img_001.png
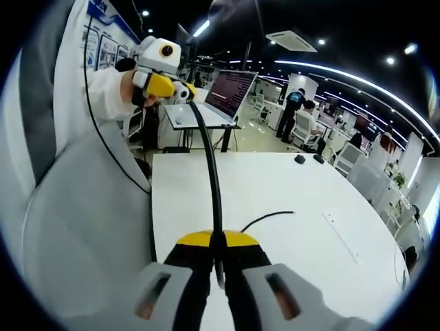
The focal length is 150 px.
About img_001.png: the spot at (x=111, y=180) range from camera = 24.4cm
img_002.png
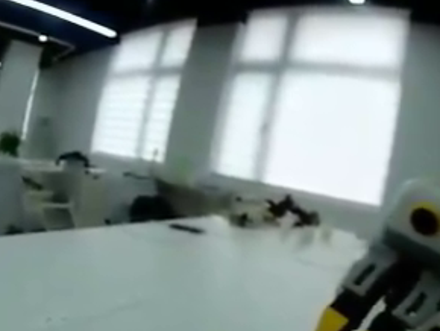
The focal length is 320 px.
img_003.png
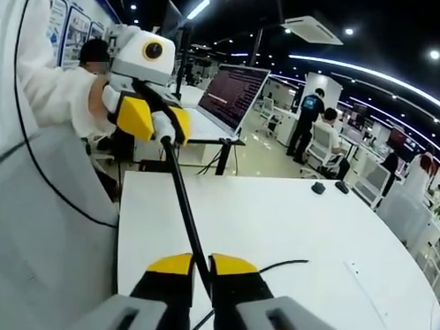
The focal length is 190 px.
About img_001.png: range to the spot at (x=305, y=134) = 235.0cm
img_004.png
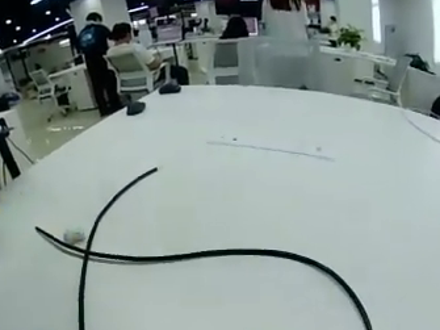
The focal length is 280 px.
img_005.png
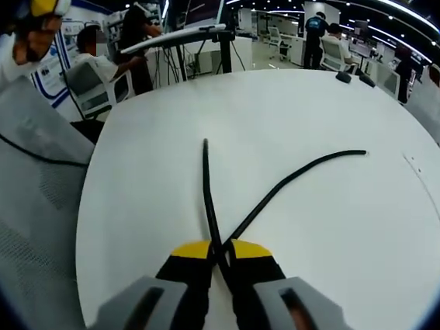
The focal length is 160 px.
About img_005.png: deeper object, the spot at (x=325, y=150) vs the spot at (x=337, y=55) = the spot at (x=337, y=55)
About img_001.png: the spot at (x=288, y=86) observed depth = 468.2cm
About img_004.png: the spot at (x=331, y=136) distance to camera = 68.3cm
